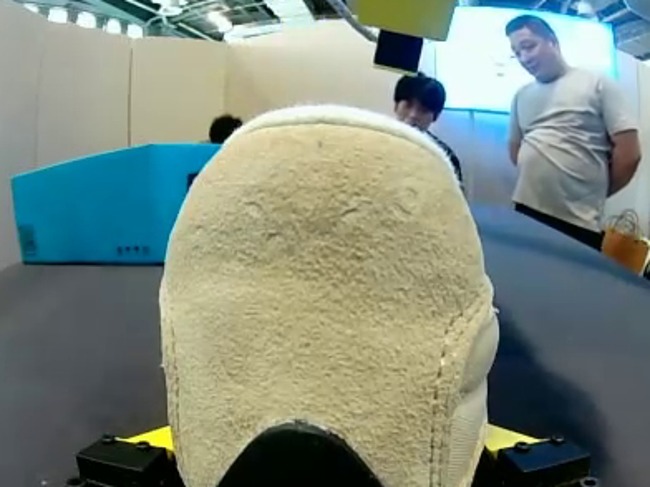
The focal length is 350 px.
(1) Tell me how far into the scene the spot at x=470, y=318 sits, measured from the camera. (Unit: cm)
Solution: The camera is 6.1 cm from the spot at x=470, y=318.
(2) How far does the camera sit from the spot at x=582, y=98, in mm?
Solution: 804 mm.
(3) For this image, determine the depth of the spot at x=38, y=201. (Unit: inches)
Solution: Its depth is about 14.7 in.
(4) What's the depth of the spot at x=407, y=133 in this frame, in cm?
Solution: About 6.4 cm from the camera.
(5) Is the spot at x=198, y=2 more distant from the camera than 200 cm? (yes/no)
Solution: yes
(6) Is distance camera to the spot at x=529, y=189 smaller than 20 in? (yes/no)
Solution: no
